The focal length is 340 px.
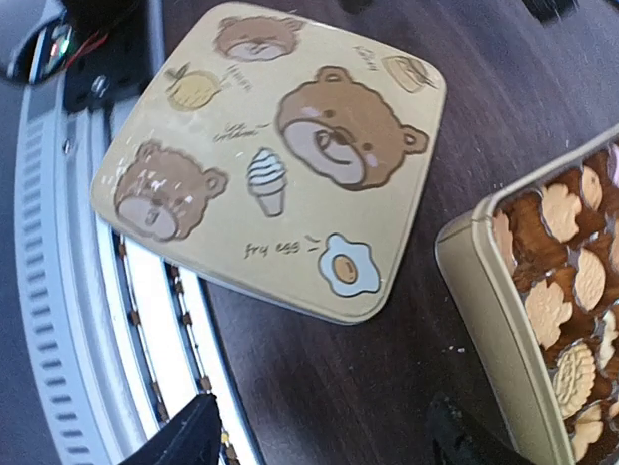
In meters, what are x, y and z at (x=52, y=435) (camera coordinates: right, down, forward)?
(-0.160, 0.125, 0.142)

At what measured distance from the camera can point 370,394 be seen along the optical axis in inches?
6.59

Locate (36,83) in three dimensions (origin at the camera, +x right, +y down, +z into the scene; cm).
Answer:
(-22.5, -12.1, 19.8)

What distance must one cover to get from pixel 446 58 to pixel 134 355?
0.961 ft

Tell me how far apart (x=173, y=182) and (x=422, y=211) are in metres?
0.143

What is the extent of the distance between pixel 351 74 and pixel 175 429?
0.204m

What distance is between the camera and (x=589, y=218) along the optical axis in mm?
149

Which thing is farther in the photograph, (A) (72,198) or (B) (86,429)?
(A) (72,198)

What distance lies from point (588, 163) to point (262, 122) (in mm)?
210

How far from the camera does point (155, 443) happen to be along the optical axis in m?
0.062

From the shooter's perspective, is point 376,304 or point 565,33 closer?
point 376,304

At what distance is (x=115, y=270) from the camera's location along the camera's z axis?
0.567ft

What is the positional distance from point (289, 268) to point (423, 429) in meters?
0.120

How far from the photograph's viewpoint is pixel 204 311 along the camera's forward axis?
173 mm

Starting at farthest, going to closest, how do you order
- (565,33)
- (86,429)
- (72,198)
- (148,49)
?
(565,33), (148,49), (72,198), (86,429)

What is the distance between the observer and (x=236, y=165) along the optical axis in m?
0.180

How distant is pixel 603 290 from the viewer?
14.7cm

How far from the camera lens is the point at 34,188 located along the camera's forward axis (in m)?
0.178

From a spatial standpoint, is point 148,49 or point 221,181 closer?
point 221,181

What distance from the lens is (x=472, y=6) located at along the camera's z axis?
9.74 inches

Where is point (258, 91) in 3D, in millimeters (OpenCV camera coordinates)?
(-30, -84, 190)

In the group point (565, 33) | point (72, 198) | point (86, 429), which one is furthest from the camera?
point (565, 33)

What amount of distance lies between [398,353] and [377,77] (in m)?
0.167
